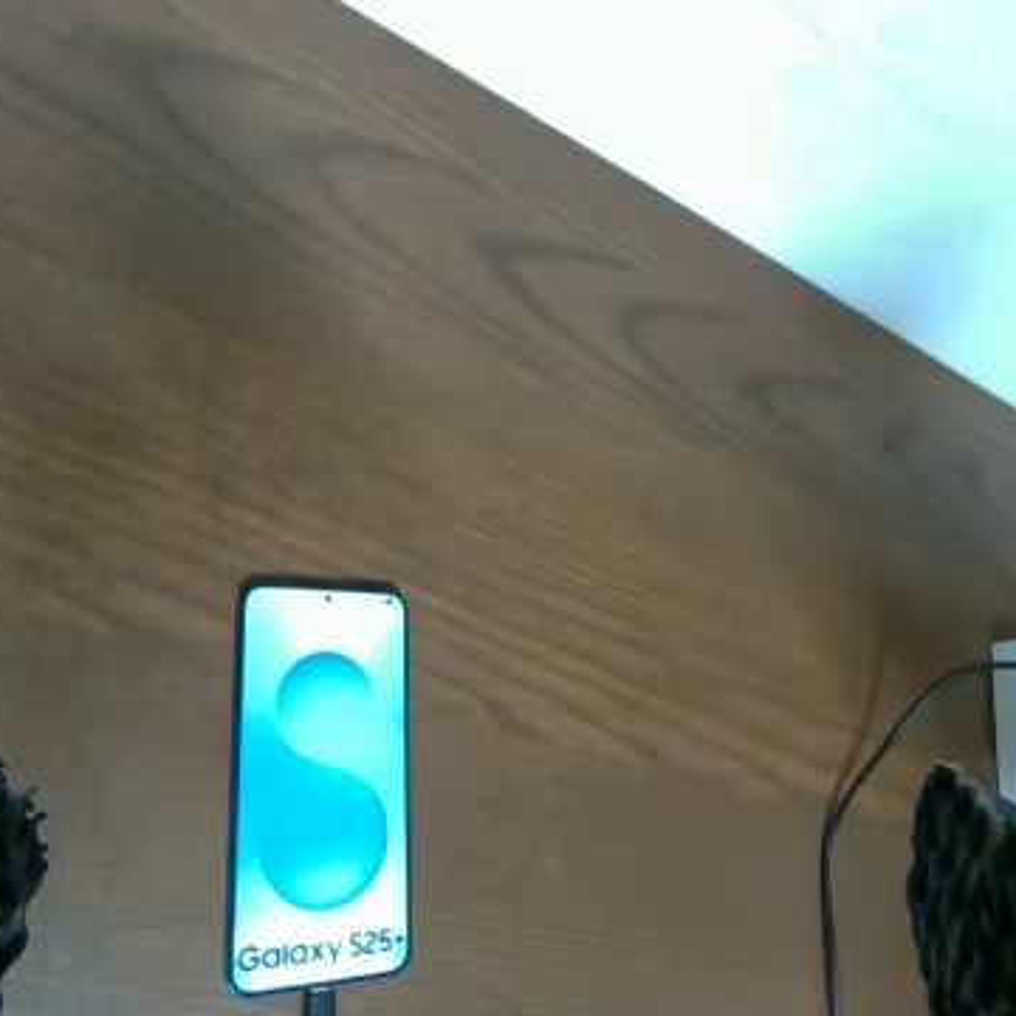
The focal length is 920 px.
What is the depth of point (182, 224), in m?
0.409
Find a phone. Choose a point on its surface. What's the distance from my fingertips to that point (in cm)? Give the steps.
Where the fingertips would meet: at (474, 833), depth ≈ 9.5 cm
Phone: at (323, 833), depth ≈ 36.9 cm
Forward = object depth - fingertip depth = 36.9 - 9.5 = 27.4 cm
Right of the fingertips ≈ -6.4 cm
Down from the fingertips ≈ 9.7 cm
Distance = √(forward² + right² + down²) = √(27.4² + (-6.4)² + 9.7²) = 29.8 cm
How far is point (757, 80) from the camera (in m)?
0.495
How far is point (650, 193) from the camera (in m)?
0.576
